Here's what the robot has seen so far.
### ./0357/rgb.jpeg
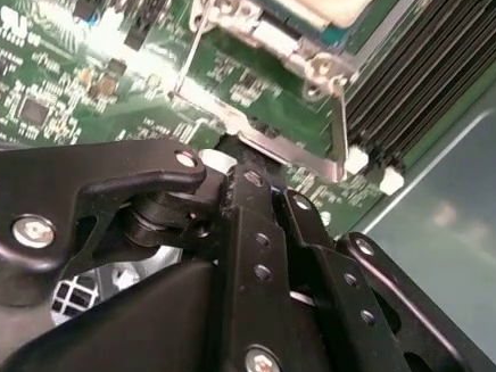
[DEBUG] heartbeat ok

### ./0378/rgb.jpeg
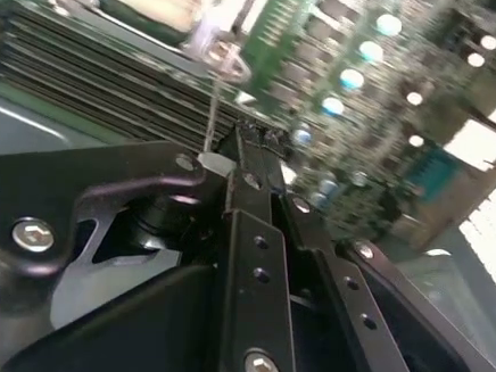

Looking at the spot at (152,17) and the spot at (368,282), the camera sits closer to the spot at (368,282).
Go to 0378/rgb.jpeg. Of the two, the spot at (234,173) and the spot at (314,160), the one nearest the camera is the spot at (234,173).
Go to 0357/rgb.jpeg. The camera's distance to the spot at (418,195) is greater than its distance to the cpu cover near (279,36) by 3.3 cm.
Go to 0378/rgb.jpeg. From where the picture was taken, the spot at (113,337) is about 6.4 cm away.
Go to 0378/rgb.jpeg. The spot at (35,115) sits 21.1 cm from the camera.
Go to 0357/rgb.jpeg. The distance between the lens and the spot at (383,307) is 10.9 cm.
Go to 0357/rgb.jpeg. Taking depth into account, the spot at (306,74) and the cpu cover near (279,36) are 2.0 cm apart.
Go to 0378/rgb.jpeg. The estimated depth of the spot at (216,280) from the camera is 8.3 cm.
